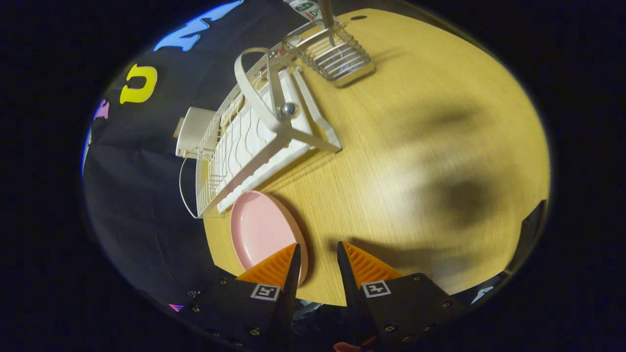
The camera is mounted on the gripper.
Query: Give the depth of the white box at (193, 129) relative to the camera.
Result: about 41.4 centimeters
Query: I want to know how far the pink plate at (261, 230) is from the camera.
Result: about 23.7 centimeters
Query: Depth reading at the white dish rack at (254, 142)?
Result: about 29.6 centimeters
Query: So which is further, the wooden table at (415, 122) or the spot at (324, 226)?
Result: the spot at (324, 226)
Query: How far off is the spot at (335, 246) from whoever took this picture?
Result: about 15.3 centimeters
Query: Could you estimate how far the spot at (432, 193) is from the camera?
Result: about 10.3 centimeters
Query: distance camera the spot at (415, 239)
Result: about 10.4 centimeters
